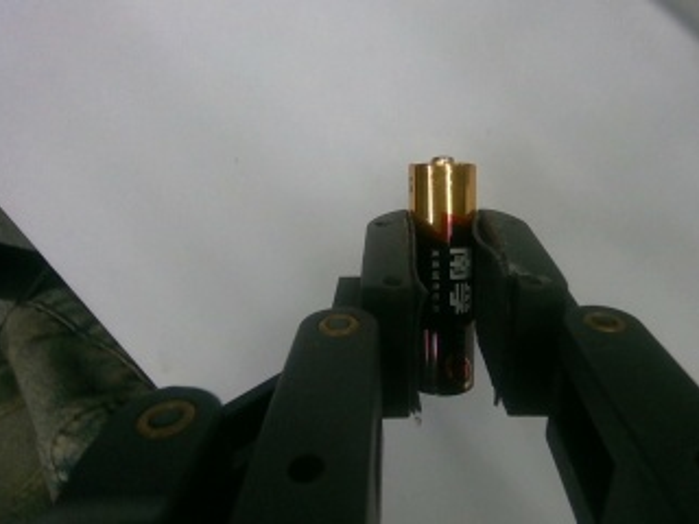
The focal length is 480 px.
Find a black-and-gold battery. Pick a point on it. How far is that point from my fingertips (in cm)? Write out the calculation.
Where the fingertips would meet: at (444, 298), depth ~ 11.2 cm
Black-and-gold battery: at (442, 180), depth ~ 8.8 cm
Forward = object depth - fingertip depth = 8.8 - 11.2 = -2.4 cm
Right of the fingertips ~ -0.2 cm
Down from the fingertips ~ -2.4 cm
Distance = sqrt(forward**2 + right**2 + down**2) = sqrt((-2.4)**2 + (-0.2)**2 + (-2.4)**2) = 3.4 cm
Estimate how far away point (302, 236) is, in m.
0.136
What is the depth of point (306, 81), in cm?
13.4
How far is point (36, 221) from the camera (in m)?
0.150
